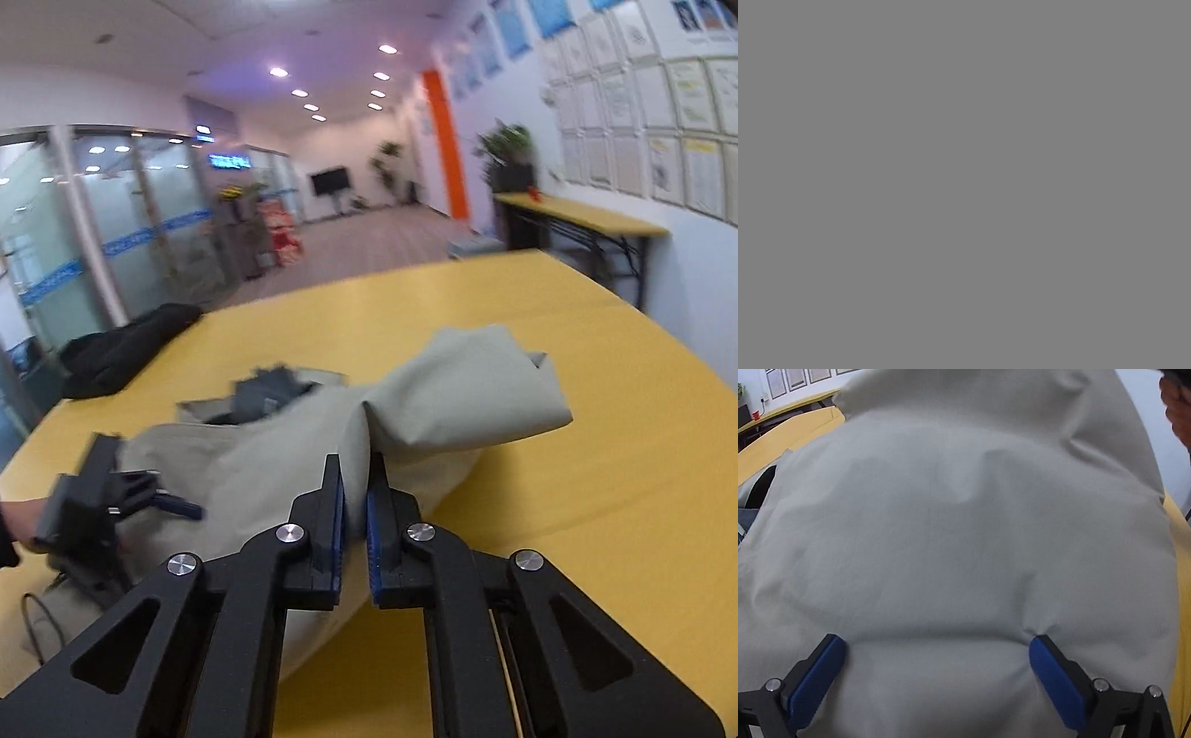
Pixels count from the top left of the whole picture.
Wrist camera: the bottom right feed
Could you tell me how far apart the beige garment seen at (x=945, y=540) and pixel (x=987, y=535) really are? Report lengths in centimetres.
Somewhere around 2.4 cm.
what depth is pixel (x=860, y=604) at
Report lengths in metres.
Roughly 0.107 m.
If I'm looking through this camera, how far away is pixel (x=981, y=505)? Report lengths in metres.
It's 0.132 m away.
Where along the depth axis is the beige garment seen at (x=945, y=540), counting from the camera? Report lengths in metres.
It's 0.124 m away.
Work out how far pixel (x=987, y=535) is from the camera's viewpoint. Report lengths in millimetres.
Approximately 127 mm.
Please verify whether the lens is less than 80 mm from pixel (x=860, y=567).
nope
